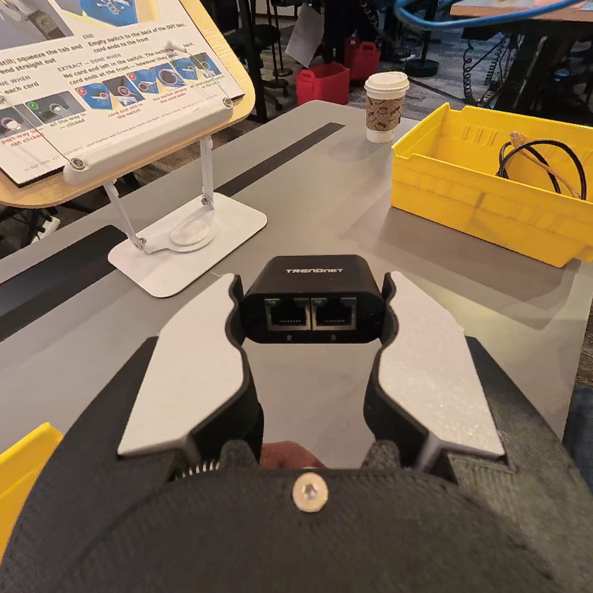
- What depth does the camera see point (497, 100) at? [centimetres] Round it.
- 139 centimetres
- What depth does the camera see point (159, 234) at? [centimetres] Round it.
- 49 centimetres
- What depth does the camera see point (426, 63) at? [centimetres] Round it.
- 308 centimetres
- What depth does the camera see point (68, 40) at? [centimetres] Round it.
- 30 centimetres
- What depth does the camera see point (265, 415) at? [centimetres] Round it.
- 29 centimetres
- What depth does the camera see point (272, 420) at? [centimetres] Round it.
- 29 centimetres
